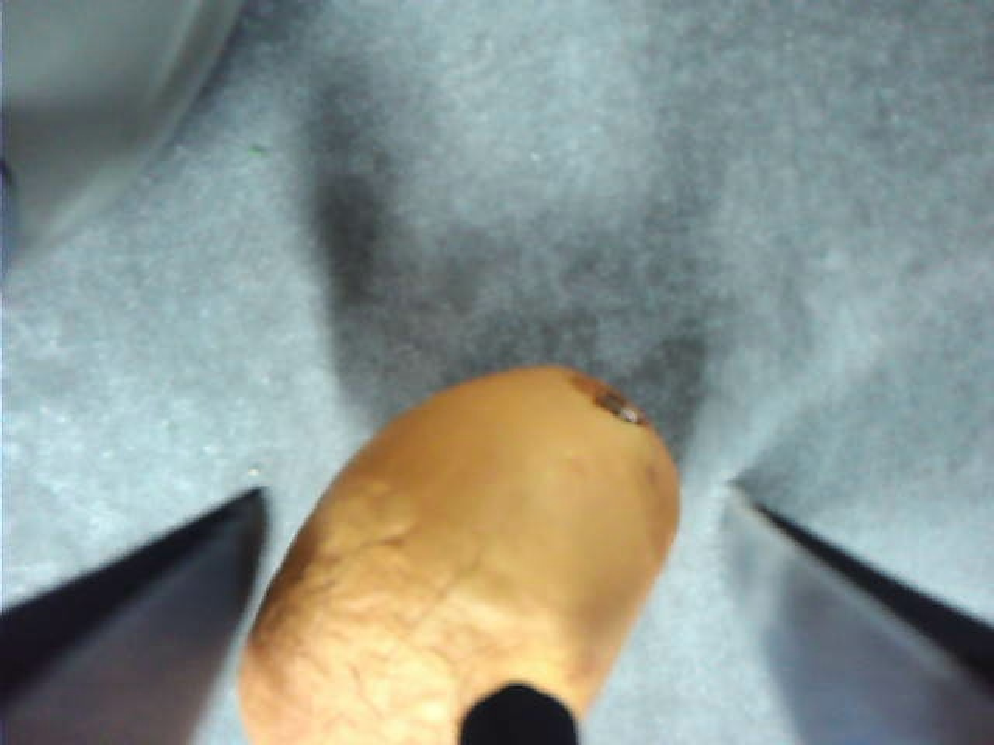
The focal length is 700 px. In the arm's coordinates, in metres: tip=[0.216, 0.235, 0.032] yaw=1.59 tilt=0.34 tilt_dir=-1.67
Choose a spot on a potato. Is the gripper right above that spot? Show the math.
Potato: at (468, 544)
Going straight down, the gripper lands at: (515, 538)
Gap right in the picture ≈ -0.001 m
Gap up in the picture ≈ 0.010 m
Picture right, in the arm's axes = (cos(yaw), sin(yaw)) = (cos(1.59), sin(1.59)) = (-0.019, 1.000)
Picture up, in the arm's axes = (-sin(yaw), cos(yaw)) = (-1.000, -0.019)
Move = gap right * picture right + gap up * picture up = -0.001 * (-0.019, 1.000) + 0.010 * (-1.000, -0.019) = (-0.010, -0.001) m
New position = tip + move = (0.216, 0.235) + (-0.010, -0.001) = (0.206, 0.234) m
Distance to move = sqrt((-0.010)^2 + (-0.001)^2) = 0.010 m
Lined up (within 0.02 m)? 0.010 < 0.02, so yes
